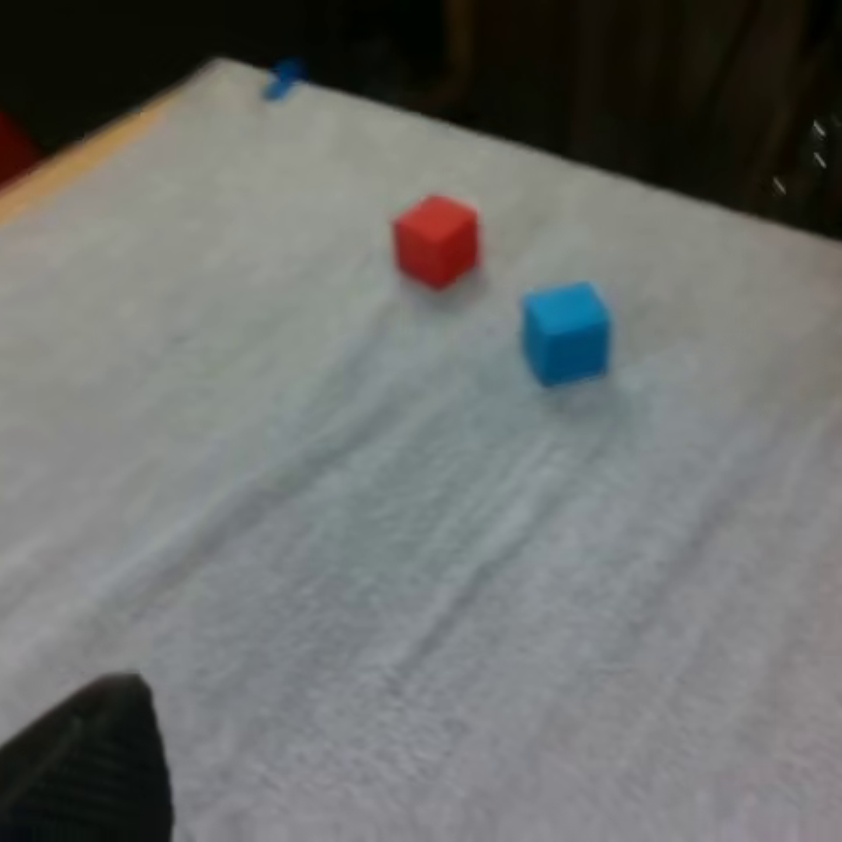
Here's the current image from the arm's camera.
Which side of the blue cube at <565, 316>, right or left as the camera sees it, would you poke so that it slides closer to the red cube at <435, 232>? right
Which direction, left or right from the camera's perspective, does the blue cube at <565, 316> travel if someone pushes it directly away from the red cube at <435, 232>? right
